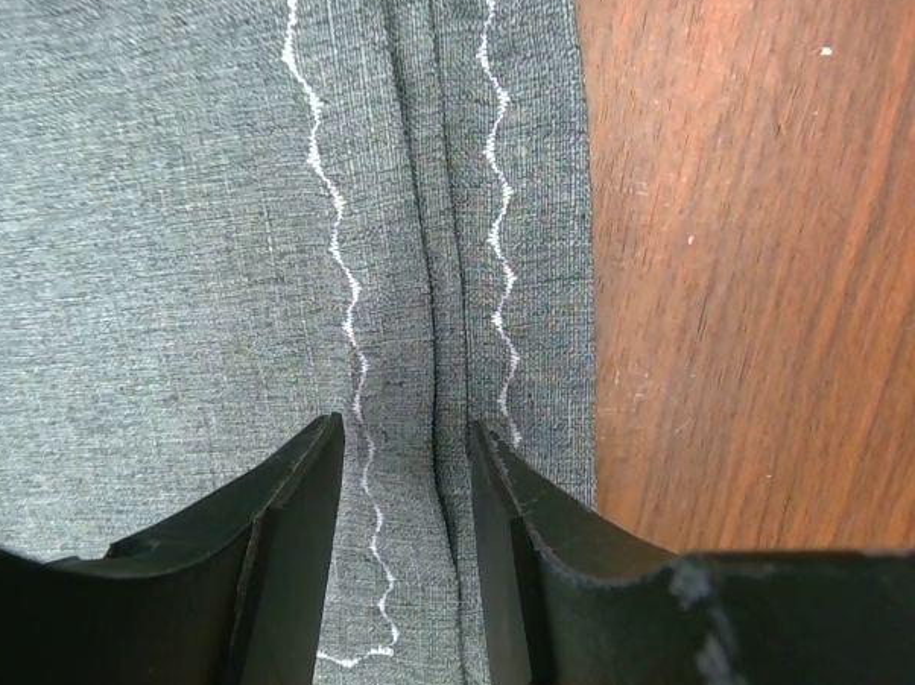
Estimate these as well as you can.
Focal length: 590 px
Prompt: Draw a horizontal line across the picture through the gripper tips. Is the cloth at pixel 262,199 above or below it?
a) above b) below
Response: a

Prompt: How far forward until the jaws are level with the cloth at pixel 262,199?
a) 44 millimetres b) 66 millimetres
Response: a

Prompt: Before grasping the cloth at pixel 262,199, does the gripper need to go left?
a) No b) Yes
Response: b

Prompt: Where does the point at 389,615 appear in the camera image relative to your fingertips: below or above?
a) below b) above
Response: a

